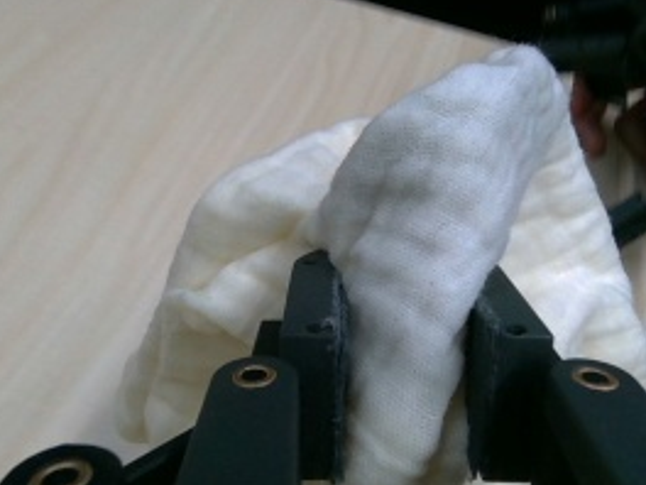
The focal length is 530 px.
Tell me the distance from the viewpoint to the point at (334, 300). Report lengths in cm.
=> Close to 8.5 centimeters.
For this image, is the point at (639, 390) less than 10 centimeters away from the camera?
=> Yes.
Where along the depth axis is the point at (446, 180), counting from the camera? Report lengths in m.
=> The camera is 0.082 meters from the point at (446, 180).
